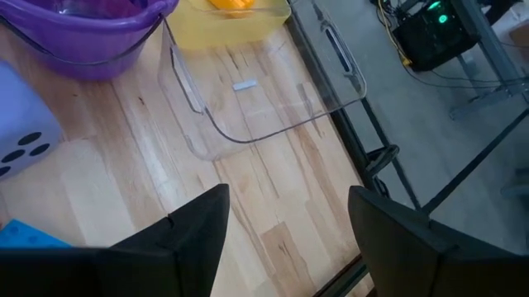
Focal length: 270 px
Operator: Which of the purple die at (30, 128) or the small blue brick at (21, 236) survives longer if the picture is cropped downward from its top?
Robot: the small blue brick
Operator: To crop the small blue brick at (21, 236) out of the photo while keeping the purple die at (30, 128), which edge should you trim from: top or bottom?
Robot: bottom
